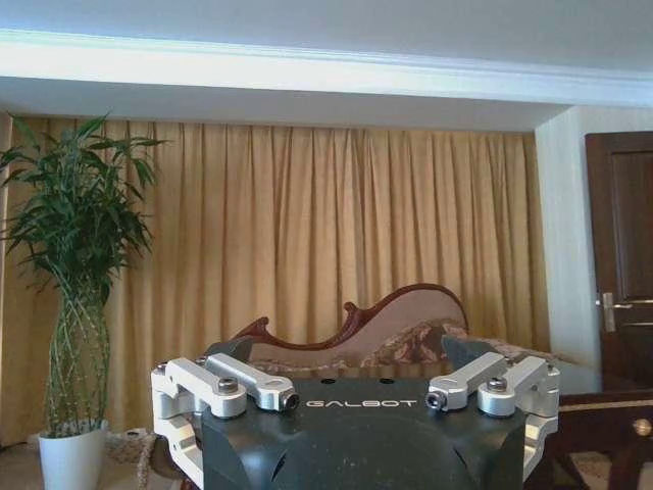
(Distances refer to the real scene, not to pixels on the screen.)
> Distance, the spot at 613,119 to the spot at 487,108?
Roughly 87 cm
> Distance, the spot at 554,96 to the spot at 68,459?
Roughly 363 cm
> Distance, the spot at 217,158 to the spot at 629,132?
Roughly 284 cm
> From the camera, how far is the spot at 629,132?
Roughly 254 cm
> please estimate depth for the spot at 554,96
Roughly 269 cm
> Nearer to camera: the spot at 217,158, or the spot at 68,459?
The spot at 68,459
